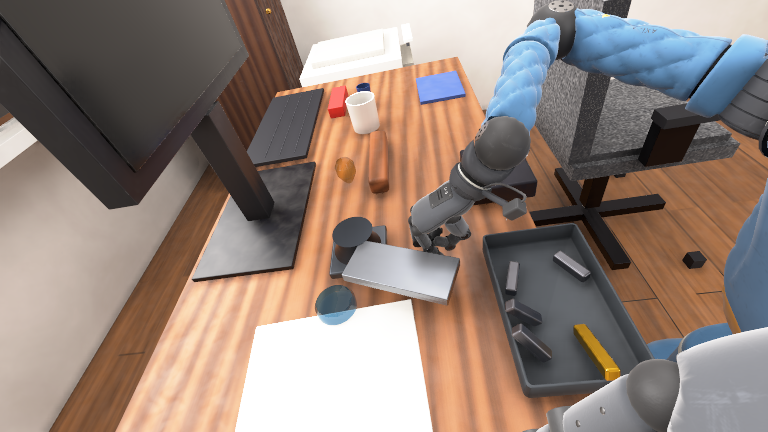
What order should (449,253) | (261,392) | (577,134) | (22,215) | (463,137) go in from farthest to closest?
(22,215)
(577,134)
(463,137)
(449,253)
(261,392)

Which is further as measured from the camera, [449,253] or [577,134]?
[577,134]

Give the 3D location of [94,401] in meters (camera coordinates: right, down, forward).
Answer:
(-1.166, 0.747, 1.388)

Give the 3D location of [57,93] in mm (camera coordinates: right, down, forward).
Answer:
(-347, -130, 366)

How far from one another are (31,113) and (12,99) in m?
0.017

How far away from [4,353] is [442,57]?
2.459m

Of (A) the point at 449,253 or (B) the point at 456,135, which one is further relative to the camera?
(B) the point at 456,135

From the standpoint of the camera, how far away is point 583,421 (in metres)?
0.112

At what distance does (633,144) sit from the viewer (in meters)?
1.041

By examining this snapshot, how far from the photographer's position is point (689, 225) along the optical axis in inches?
56.83

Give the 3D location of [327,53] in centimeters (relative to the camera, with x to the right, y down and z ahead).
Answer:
(-25.9, -74.6, 158.1)

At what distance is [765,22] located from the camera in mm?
2043

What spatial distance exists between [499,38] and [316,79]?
1248 millimetres

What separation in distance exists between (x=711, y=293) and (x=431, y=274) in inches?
51.51

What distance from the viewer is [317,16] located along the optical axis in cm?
199.0

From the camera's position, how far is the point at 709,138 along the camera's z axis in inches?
39.54

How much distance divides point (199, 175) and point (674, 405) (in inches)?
109.62

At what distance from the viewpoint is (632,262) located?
1.373m

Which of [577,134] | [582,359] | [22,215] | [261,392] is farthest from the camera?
[22,215]

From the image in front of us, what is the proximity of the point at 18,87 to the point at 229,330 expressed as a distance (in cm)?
44.3

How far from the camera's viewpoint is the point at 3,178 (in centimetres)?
130.9

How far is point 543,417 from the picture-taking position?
1.435ft

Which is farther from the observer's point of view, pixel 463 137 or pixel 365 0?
pixel 365 0
